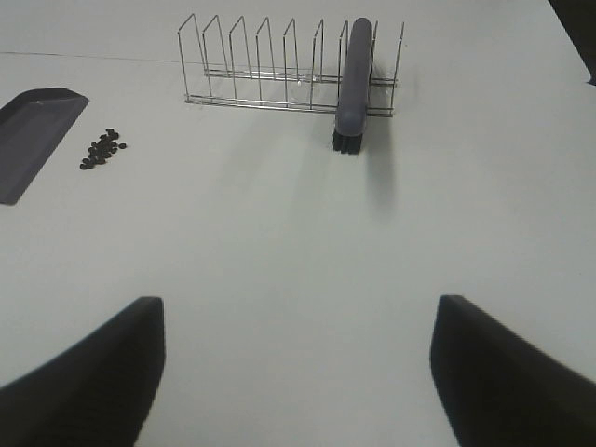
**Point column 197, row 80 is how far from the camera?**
roughly 71.8 cm

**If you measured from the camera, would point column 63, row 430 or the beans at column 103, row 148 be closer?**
point column 63, row 430

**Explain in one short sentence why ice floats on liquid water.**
Ice floats because it is less dense than liquid water.

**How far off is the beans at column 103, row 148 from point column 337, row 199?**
roughly 30.5 cm

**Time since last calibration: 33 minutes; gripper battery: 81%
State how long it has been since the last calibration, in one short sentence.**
It has been 33 minutes since the last calibration.

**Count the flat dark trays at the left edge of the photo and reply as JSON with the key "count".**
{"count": 1}

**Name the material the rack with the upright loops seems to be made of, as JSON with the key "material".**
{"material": "metal"}

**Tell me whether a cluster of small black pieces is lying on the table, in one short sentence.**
Yes, a cluster of small black pieces is lying on the table.

